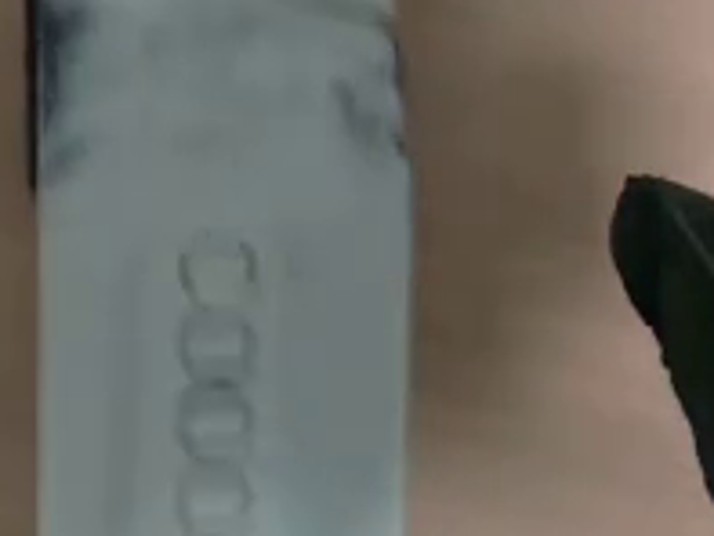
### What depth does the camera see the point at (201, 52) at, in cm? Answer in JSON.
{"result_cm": 13.1}

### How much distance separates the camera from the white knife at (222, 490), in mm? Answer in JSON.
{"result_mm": 131}

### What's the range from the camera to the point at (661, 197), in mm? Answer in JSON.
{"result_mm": 127}

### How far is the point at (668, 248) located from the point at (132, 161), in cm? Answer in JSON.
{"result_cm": 5.6}

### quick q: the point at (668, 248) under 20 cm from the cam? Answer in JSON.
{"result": true}

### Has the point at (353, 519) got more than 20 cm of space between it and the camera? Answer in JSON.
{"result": false}

